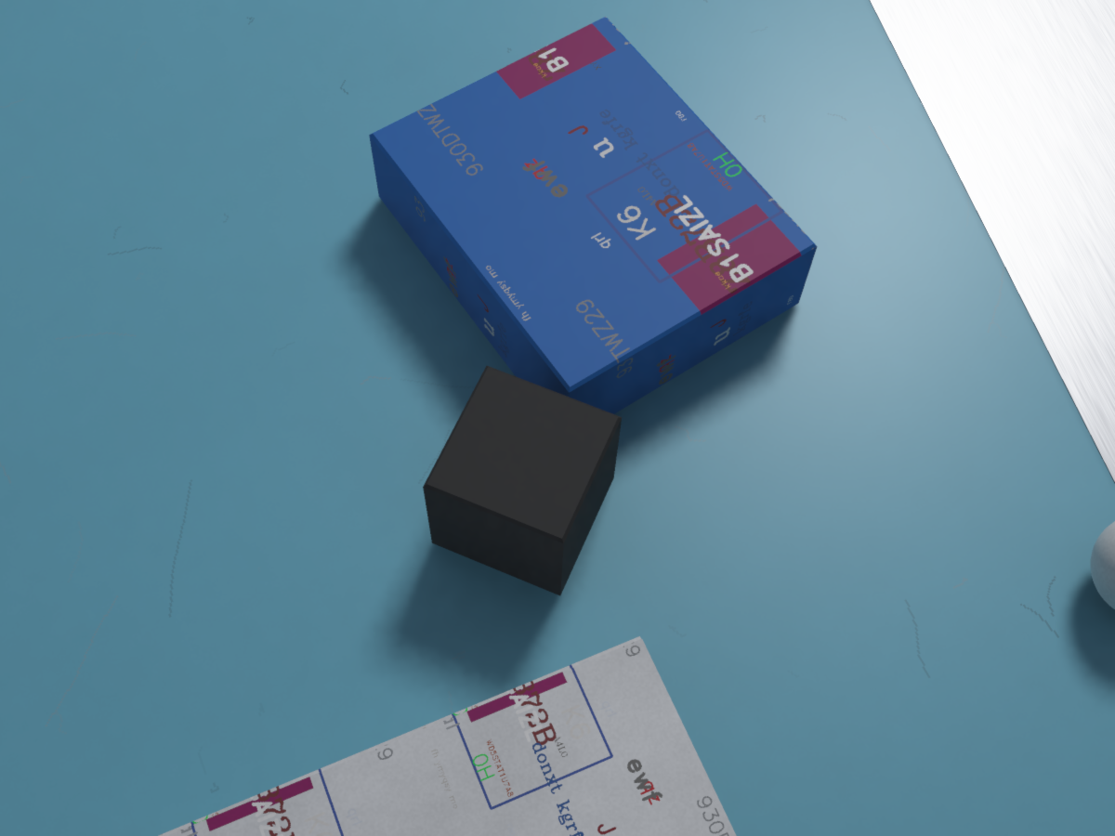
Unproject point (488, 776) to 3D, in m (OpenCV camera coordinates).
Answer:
(-0.015, 0.078, 0.297)

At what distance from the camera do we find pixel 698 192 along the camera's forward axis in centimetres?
34.9

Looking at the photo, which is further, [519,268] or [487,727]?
[519,268]

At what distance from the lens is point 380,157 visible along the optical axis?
1.177 feet

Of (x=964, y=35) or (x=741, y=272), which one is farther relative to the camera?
(x=964, y=35)

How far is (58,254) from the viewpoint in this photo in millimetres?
370

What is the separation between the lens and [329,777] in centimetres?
29.6

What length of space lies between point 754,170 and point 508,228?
3.36 inches

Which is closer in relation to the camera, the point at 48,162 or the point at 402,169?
the point at 402,169

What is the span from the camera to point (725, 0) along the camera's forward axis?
1.374 ft

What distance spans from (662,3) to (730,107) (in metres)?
0.045

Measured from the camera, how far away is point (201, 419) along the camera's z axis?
348mm

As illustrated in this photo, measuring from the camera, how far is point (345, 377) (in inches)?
13.96

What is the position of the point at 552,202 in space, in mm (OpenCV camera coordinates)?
(-1, -55, 347)

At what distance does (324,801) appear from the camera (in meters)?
0.294

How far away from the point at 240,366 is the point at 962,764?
0.203 m

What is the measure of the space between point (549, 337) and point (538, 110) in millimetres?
70
